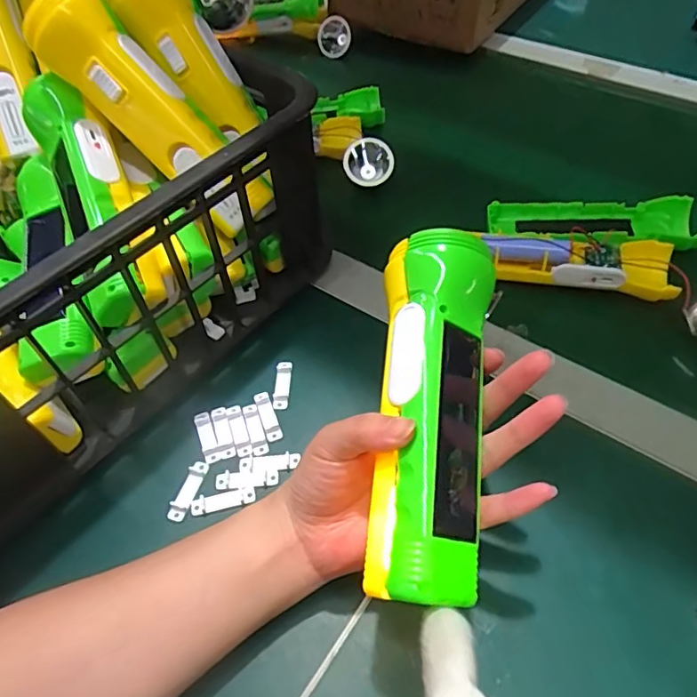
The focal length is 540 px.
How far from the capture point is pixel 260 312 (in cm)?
39.6

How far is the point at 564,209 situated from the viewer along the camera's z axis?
0.457m

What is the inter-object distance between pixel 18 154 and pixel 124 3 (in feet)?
0.438

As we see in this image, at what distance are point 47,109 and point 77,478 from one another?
0.231 metres

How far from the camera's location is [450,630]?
0.649 ft

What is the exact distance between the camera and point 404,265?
265 millimetres

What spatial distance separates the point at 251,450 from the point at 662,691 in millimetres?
241

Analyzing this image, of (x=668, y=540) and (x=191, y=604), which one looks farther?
(x=668, y=540)

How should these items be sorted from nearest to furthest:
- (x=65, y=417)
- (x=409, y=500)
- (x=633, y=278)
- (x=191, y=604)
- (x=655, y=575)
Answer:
(x=409, y=500) < (x=191, y=604) < (x=655, y=575) < (x=65, y=417) < (x=633, y=278)

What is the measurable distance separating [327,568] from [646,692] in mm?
157

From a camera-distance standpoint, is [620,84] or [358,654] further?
[620,84]

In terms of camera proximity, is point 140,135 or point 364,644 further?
point 140,135

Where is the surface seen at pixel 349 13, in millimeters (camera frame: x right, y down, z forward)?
(2, -431, 699)

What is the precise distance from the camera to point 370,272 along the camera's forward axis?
440mm

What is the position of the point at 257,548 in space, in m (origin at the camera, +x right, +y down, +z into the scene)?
(-0.044, 0.096, 0.262)

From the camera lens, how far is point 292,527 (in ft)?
0.871

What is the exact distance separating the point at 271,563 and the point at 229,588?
0.022 meters

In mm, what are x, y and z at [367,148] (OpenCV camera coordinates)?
(18, -184, 498)

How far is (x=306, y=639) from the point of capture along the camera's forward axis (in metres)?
0.273

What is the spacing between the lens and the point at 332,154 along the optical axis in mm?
517

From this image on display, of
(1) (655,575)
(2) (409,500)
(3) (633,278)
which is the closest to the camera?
(2) (409,500)

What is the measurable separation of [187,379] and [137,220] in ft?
0.425

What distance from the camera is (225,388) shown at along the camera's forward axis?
36.7 cm
